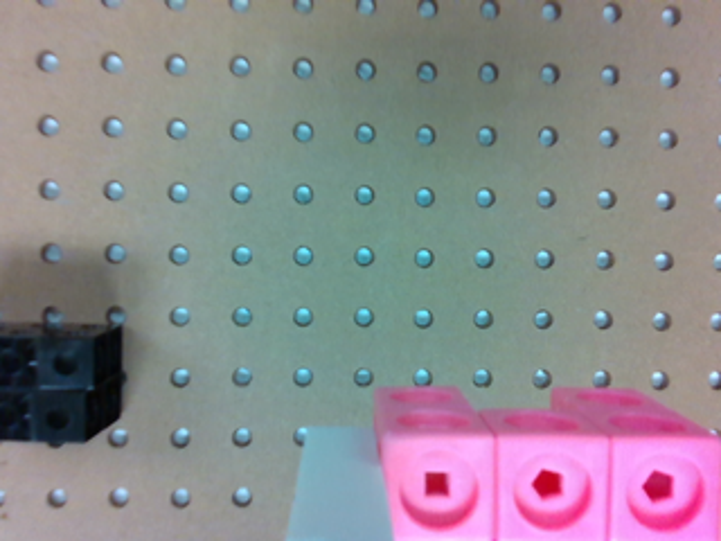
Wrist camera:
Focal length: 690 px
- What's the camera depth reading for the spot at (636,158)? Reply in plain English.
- Its depth is about 291 millimetres.
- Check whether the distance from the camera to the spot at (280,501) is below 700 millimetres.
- yes
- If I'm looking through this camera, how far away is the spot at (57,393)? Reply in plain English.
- 247 millimetres, roughly.
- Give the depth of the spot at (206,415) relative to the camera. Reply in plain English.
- It's 287 millimetres away.
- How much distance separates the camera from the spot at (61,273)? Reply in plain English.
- About 282 millimetres.
